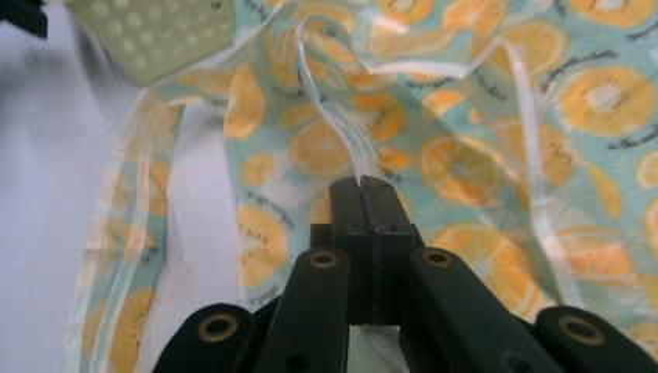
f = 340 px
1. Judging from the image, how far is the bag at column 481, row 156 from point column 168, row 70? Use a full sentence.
In the real scene, the bag at column 481, row 156 and point column 168, row 70 are separated by 10.2 inches, point to point.
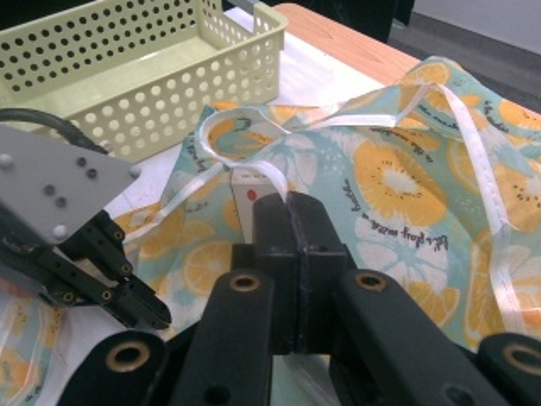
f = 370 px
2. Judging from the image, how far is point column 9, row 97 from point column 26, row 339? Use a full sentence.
In the real scene, point column 9, row 97 and point column 26, row 339 are separated by 13.1 inches, point to point.
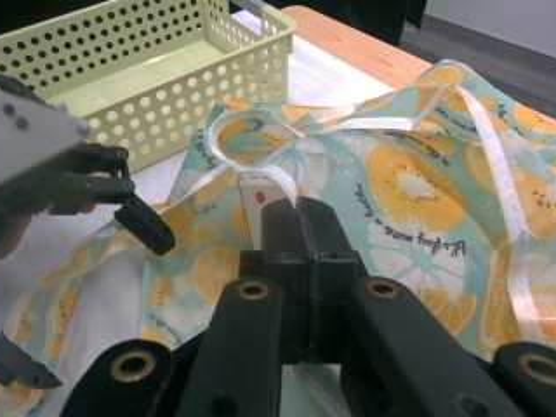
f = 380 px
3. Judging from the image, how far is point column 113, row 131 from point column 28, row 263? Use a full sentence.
In the real scene, point column 113, row 131 and point column 28, row 263 are separated by 5.1 inches, point to point.
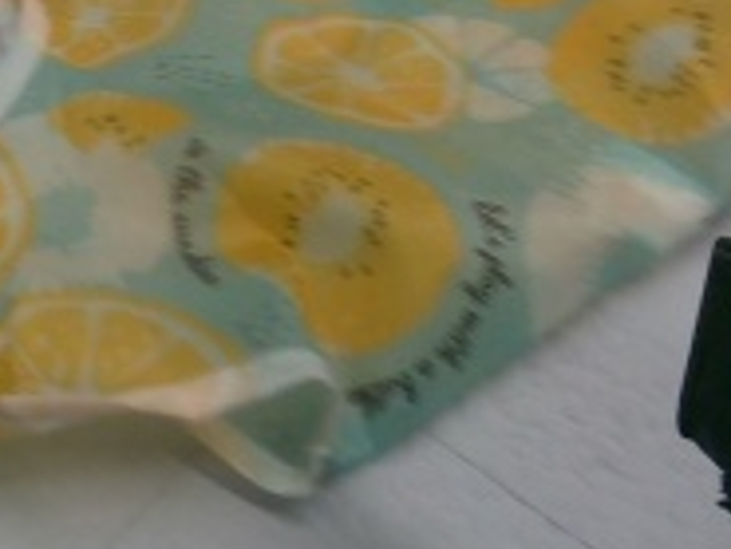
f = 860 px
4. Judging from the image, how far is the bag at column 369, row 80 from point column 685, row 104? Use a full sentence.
In the real scene, the bag at column 369, row 80 and point column 685, row 104 are separated by 2.6 inches, point to point.
